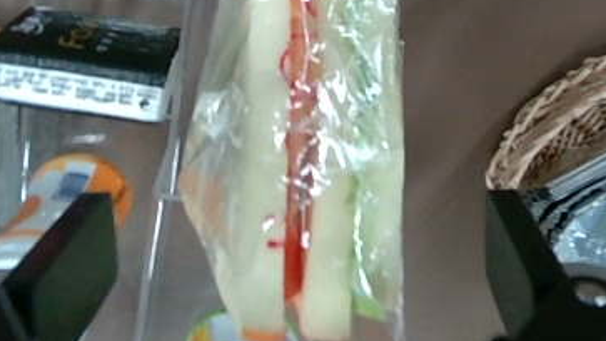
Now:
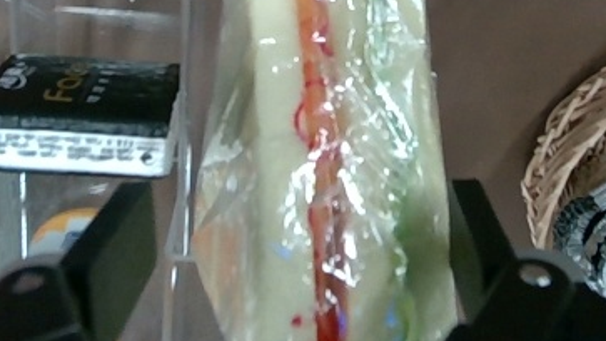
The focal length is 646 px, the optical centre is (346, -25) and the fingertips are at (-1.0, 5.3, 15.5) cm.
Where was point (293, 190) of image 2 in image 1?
[275, 117]
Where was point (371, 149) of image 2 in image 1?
[341, 91]
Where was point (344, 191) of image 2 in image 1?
[317, 121]
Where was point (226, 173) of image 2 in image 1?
[216, 112]
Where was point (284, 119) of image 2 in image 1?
[272, 61]
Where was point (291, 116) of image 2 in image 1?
[277, 59]
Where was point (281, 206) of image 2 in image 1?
[263, 128]
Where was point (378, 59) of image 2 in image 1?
[354, 20]
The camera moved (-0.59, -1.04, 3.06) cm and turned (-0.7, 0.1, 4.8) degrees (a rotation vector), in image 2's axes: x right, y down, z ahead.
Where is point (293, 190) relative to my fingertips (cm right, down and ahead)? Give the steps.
Same point in image 1: (275, 117)
Lens distortion: small
With the camera's turn undone = (275, 117) rotated by (0.7, -0.1, -4.8) degrees = (286, 114)
Parallax in y = 114 - 190 = -76 px
Pixels from centre = 114 - (-25) = 139 px
Depth = (focal length * move down - pixels from centre * move ahead) / parallax = (646 * (-1.04) - 139 * 3.06) / (-76) = (-671.84 - 425.34) / (-76) = -1097.18 / (-76) = 14.4 cm
Right of the camera = (x - centre x) * depth / focal length = (293 - 346) * 14.4 / 646 = -1.2 cm
Down from the camera = (y - centre y) * depth / focal length = (190 - (-25)) * 14.4 / 646 = 4.8 cm
Offset = (right, down, depth) - fingertips = (-1.2, 4.8, 14.4) - (-1.0, 5.3, 15.5) = (-0.2, -0.5, -1.1) cm
Would closing now pinch that exact spot? yes
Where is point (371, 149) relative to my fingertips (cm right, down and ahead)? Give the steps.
Same point in image 1: (341, 91)
Lens distortion: small
With the camera's turn undone = (341, 91) rotated by (0.7, -0.1, -4.8) degrees = (349, 83)
Parallax in y = 83 - 149 = -66 px
Pixels from centre = 83 - (-25) = 108 px
Depth = (focal length * move down - pixels from centre * move ahead) / parallax = (646 * (-1.04) - 108 * 3.06) / (-66) = (-671.84 - 330.48) / (-66) = -1002.32 / (-66) = 15.2 cm
Right of the camera = (x - centre x) * depth / focal length = (371 - 346) * 15.2 / 646 = 0.6 cm
Down from the camera = (y - centre y) * depth / focal length = (149 - (-25)) * 15.2 / 646 = 4.1 cm
Offset = (right, down, depth) - fingertips = (0.6, 4.1, 15.2) - (-1.0, 5.3, 15.5) = (1.6, -1.2, -0.3) cm
Would closing now pinch that exact spot? maybe
